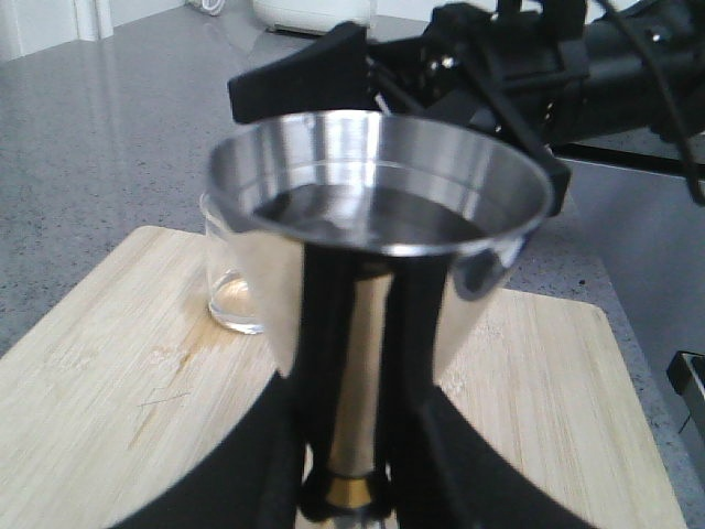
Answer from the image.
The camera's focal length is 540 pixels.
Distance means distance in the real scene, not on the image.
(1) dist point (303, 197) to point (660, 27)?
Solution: ~0.244 m
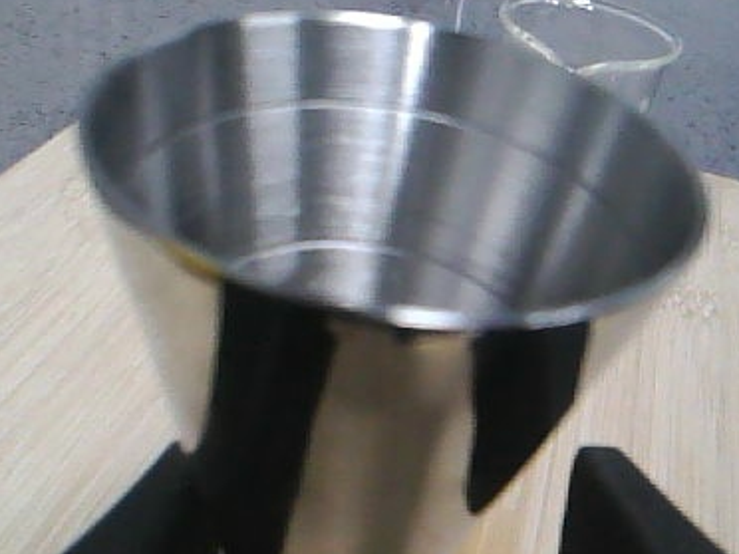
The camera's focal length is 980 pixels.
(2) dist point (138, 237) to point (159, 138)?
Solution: ~0.023 m
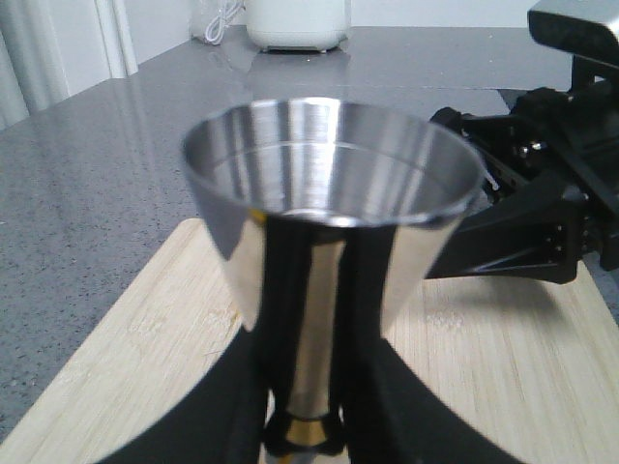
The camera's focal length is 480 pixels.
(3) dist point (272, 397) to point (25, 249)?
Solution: ~0.334 m
